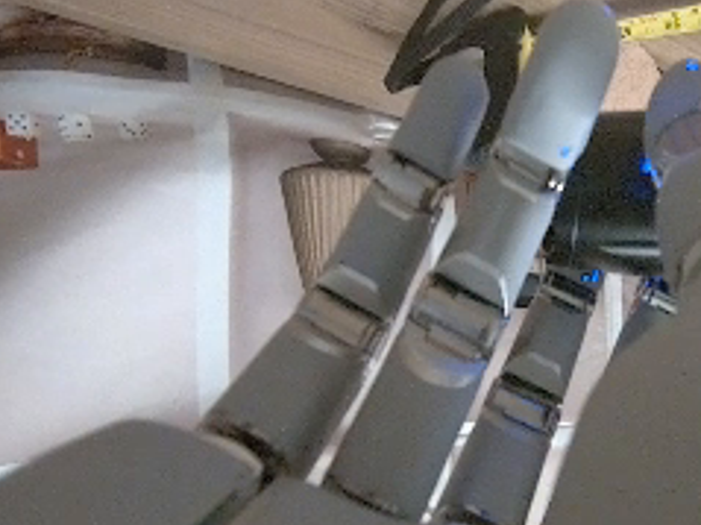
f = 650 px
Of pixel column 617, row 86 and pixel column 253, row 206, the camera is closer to pixel column 617, row 86.
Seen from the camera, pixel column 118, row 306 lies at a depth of four hundred fifteen millimetres.
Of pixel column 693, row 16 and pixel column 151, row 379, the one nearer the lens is pixel column 693, row 16.
